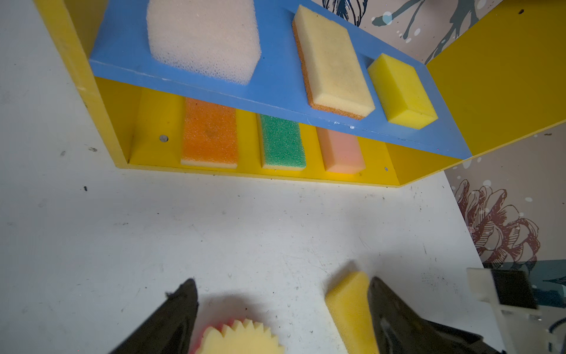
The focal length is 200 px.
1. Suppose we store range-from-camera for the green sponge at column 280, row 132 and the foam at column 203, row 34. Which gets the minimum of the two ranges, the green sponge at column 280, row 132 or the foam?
the foam
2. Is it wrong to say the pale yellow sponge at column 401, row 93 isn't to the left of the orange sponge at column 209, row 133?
no
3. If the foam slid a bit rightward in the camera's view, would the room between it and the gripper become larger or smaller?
smaller
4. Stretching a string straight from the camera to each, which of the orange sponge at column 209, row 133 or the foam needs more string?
the orange sponge
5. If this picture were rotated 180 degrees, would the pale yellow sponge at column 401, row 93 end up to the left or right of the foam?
left
